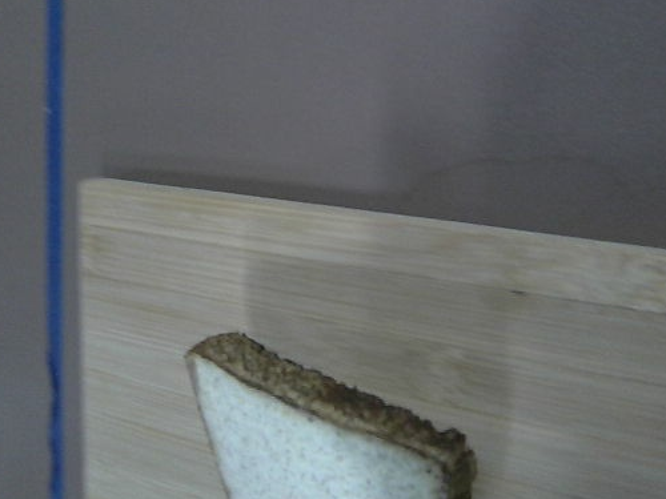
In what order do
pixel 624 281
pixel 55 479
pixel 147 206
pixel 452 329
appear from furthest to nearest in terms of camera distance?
pixel 55 479 > pixel 147 206 > pixel 452 329 > pixel 624 281

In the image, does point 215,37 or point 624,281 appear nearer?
point 624,281

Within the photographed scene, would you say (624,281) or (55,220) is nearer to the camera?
(624,281)

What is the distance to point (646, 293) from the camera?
19.2 centimetres

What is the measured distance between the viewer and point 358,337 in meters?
0.234

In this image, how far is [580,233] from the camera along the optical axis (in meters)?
0.214

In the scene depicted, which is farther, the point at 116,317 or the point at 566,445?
the point at 116,317

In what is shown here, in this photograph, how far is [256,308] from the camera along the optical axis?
25.0cm

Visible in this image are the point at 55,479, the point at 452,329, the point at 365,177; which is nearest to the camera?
the point at 452,329

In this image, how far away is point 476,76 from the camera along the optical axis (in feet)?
0.724

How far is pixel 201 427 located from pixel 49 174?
0.477 feet

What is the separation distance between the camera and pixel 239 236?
249 millimetres

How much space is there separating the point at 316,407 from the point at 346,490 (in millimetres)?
20

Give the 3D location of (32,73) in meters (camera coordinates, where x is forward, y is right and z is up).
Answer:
(0.304, -0.145, 0.085)

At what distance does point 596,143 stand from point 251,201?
130mm

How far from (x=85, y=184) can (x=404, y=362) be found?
0.161 meters

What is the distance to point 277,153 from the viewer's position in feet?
0.842

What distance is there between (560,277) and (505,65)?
78 mm

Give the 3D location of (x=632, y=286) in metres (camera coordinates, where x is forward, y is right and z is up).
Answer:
(0.194, 0.096, -0.012)

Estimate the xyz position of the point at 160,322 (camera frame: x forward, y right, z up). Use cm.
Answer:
(26.9, -7.4, -3.1)

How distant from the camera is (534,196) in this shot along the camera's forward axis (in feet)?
0.717

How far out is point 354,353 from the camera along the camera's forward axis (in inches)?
9.29

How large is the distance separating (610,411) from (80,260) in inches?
8.95
